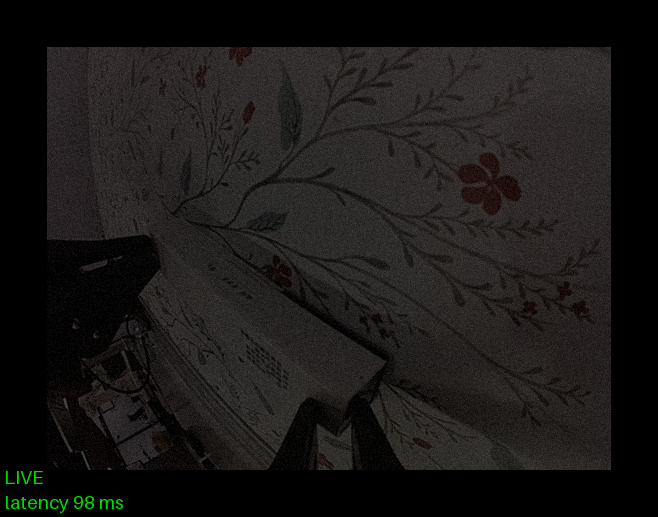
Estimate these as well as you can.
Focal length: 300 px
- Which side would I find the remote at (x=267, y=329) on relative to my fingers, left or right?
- Left
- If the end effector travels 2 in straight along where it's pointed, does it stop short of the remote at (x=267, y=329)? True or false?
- False
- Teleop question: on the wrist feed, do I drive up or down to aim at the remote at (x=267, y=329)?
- Up
